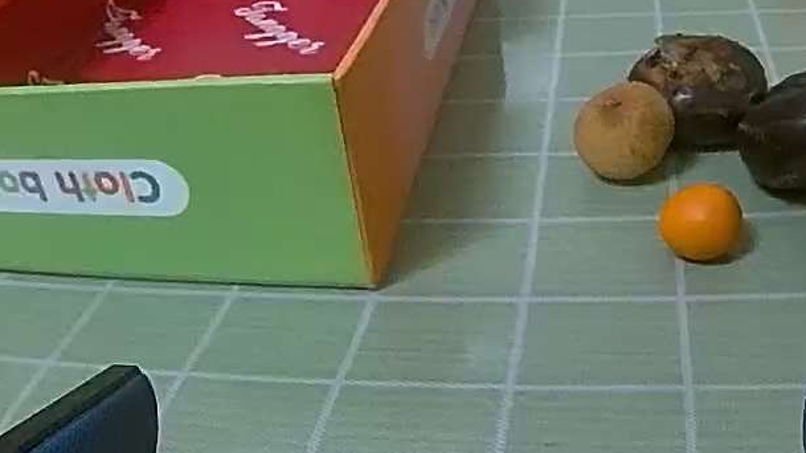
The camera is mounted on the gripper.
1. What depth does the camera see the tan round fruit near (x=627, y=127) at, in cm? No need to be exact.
around 26cm
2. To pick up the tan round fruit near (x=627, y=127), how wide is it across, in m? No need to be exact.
around 0.03m
